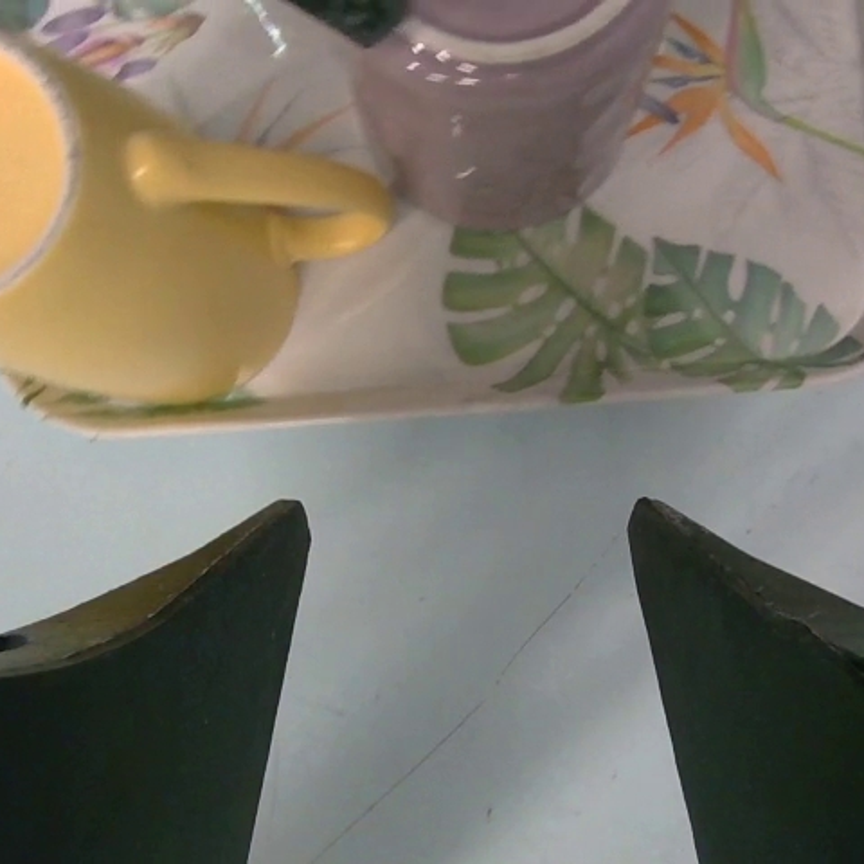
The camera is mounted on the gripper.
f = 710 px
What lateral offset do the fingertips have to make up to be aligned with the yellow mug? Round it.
3 inches to the left
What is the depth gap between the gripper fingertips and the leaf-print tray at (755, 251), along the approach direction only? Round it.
4 inches
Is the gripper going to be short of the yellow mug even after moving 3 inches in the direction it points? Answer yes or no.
No
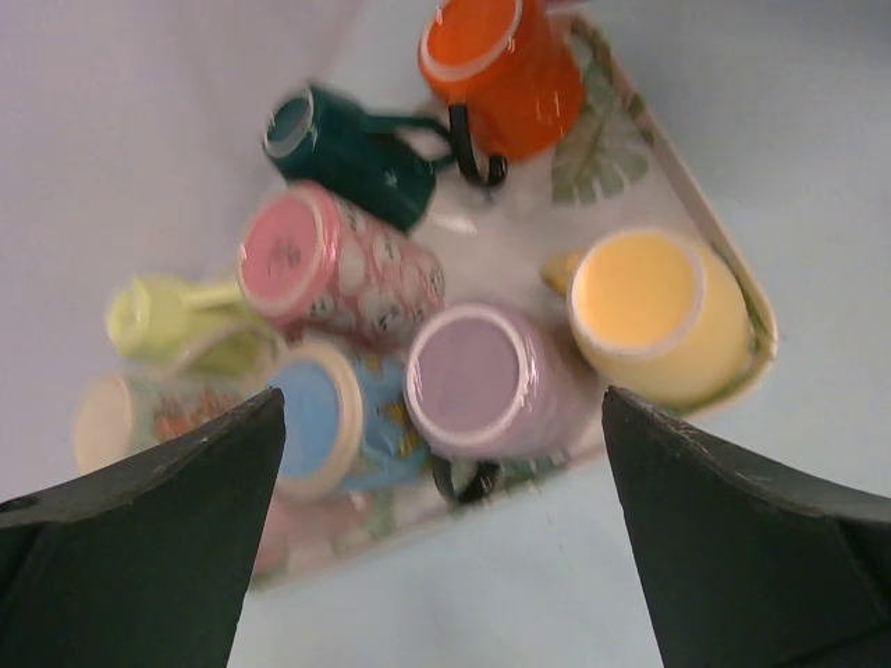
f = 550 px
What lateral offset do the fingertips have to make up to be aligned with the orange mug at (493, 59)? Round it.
1 inch to the right
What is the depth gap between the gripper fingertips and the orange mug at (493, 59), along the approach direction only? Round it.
9 inches
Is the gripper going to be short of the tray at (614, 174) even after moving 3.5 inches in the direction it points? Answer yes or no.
Yes
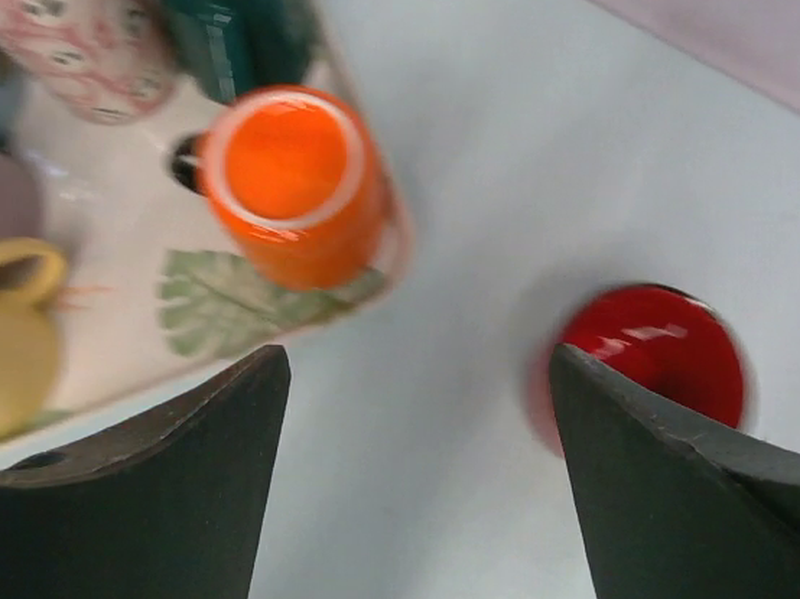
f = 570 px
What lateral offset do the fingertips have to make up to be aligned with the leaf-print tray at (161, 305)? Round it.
6 inches to the left
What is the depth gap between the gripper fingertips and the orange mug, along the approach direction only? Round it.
5 inches
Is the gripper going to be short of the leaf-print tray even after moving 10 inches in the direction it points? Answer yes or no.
No
